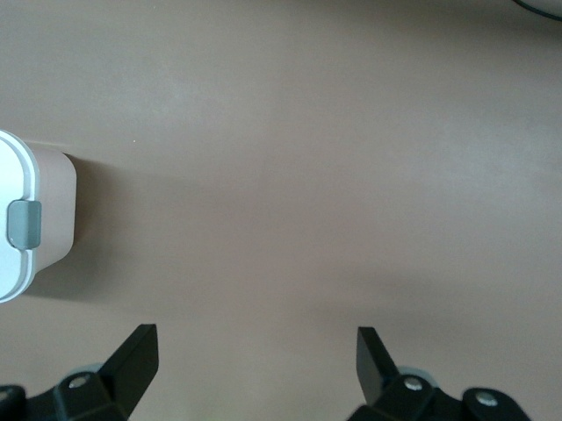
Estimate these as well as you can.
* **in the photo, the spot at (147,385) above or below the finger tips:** below
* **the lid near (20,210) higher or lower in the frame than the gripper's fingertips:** higher
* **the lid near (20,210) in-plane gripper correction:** 13 in to the left and 1 in up
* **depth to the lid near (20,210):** 17 in
